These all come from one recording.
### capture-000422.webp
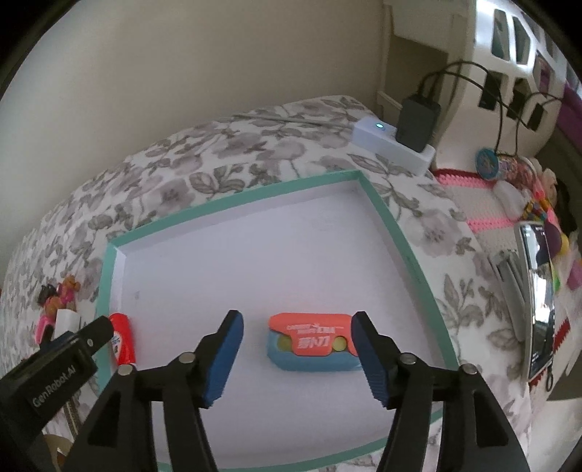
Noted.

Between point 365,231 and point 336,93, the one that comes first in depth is point 365,231.
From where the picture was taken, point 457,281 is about 7.0 inches away.
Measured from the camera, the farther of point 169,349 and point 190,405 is point 169,349.
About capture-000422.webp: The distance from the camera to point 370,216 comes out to 8.6 inches.
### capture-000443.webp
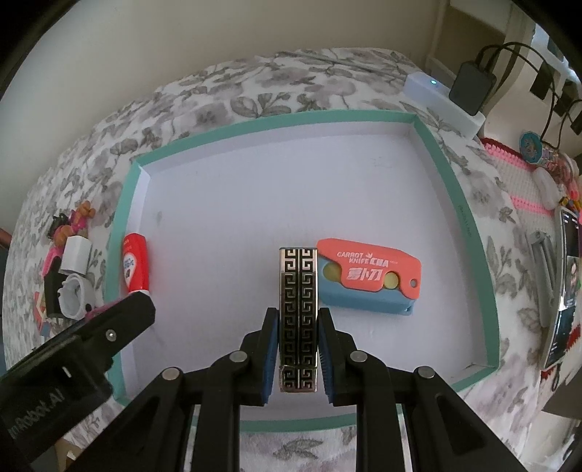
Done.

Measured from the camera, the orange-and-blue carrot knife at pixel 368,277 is 5.1 inches away.
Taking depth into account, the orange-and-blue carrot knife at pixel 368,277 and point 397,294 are 0.9 inches apart.
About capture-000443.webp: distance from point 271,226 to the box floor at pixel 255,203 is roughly 1.0 inches
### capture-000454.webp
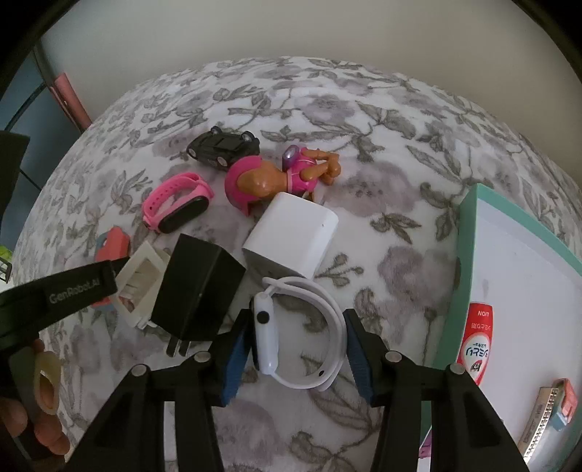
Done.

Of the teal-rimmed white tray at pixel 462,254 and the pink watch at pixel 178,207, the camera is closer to the teal-rimmed white tray.
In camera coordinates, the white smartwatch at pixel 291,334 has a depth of 4.9 inches.
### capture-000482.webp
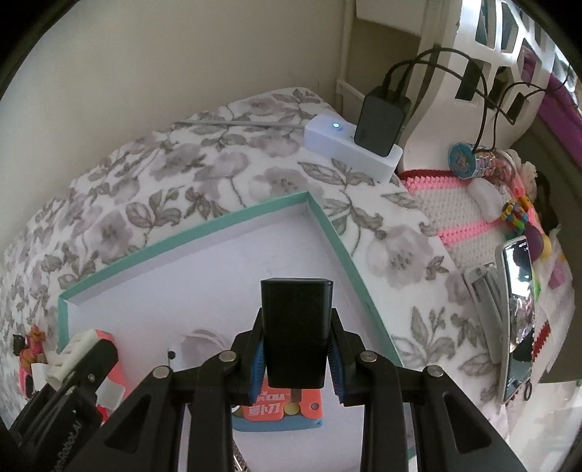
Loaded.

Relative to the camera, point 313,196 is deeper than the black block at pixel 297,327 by 3.6 inches.
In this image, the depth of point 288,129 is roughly 10.8 inches.
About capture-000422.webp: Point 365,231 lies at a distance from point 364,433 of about 7.2 inches.
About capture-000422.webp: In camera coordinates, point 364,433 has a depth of 4.9 inches.
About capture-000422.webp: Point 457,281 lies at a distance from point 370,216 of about 4.5 inches.
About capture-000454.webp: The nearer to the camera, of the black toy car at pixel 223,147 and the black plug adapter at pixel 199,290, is the black plug adapter.
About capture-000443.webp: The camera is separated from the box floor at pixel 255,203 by 7.0 inches.
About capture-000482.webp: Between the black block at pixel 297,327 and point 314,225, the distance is 4.8 inches.
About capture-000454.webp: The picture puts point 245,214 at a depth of 5.9 inches.
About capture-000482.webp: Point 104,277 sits 6.2 inches from the camera.
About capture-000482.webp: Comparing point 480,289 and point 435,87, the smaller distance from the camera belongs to point 435,87.
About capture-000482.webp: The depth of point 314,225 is 7.8 inches.
